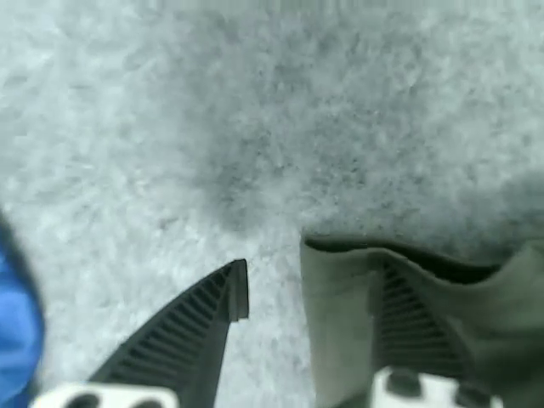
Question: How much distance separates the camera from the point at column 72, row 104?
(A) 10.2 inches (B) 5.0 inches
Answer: B

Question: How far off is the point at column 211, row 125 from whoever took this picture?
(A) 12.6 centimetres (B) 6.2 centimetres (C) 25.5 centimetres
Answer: A

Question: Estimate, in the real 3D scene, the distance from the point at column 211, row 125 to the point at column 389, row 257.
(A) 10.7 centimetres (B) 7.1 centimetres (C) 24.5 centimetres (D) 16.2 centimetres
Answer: B

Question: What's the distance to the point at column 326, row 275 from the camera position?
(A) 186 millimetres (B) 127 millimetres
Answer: B

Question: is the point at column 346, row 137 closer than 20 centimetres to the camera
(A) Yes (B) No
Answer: A

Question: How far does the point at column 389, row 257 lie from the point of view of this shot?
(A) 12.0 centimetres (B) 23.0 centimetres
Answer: A

